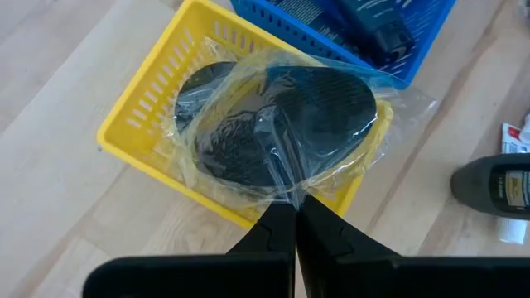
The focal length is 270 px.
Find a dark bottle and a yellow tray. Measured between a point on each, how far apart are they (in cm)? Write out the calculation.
Dark bottle: pixel (490, 183), depth ≈ 18.6 cm
Yellow tray: pixel (129, 133), depth ≈ 17.2 cm
Difference in the image plane ≈ 24.7 cm
Depth difference = 18.6 − 17.2 = 1.4 cm
Total distance = √(difference in the image plane² + depth difference²) = √(24.7² + 1.4²) = 24.7 cm
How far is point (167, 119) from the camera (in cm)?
19.3
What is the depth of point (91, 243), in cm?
20.1
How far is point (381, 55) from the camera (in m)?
0.187
